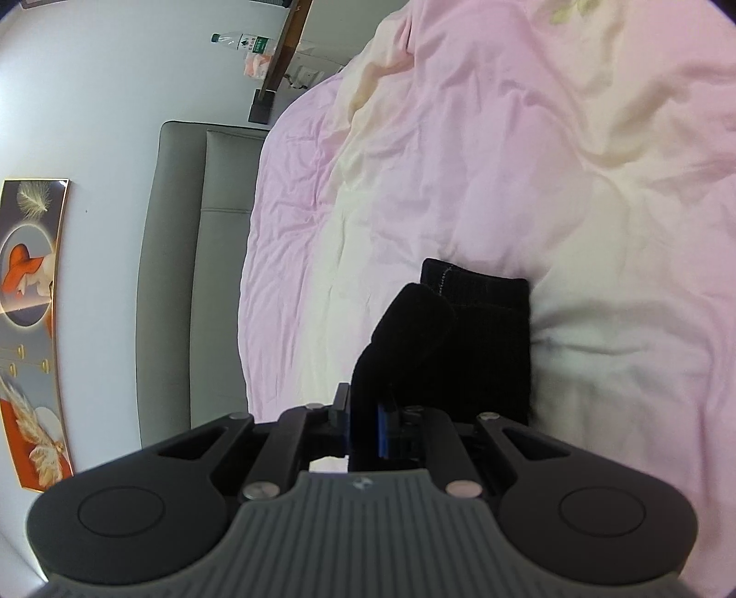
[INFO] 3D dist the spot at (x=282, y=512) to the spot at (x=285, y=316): 0.737 metres
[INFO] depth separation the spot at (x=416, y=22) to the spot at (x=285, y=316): 0.473 metres
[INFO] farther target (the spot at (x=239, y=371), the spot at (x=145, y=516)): The spot at (x=239, y=371)
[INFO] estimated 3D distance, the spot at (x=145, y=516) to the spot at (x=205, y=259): 1.213 metres
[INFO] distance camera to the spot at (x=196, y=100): 1.176 metres
